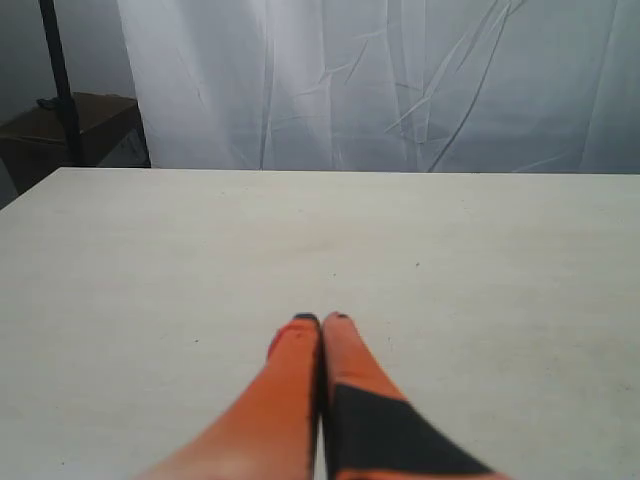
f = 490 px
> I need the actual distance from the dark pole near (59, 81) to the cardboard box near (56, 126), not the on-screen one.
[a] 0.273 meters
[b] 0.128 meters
[b] 0.128 meters
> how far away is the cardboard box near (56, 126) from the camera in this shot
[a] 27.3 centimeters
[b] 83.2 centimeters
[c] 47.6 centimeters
[b] 83.2 centimeters
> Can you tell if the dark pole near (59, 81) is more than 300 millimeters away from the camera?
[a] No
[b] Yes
[b] Yes
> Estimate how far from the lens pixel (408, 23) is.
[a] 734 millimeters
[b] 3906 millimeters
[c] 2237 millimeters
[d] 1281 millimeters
[a] 734 millimeters
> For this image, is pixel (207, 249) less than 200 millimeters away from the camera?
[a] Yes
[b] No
[b] No
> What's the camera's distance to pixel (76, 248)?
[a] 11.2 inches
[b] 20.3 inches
[b] 20.3 inches
